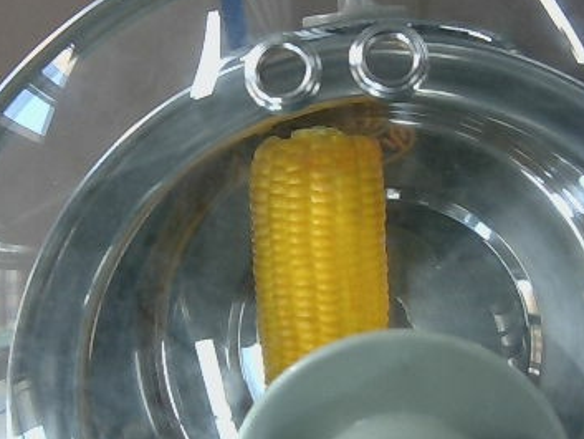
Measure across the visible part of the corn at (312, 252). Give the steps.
Actual span ≈ 4.4 cm
Edge pixels: (253, 256), (385, 249)
Span in pixels = sqrt((385 - 253)^2 + (256 - 249)^2) = 132 px
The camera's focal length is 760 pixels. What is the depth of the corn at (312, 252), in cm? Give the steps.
Depth = focal length * actual span / span in pixels = 760 * 4.4 / 132 = 25.3 cm
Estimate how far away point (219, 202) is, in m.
0.251
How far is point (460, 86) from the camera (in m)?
0.228
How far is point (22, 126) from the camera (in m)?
0.203
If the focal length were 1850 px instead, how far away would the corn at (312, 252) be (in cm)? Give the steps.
Depth = focal length * actual span / span in pixels = 1850 * 4.4 / 132 = 61.7 cm
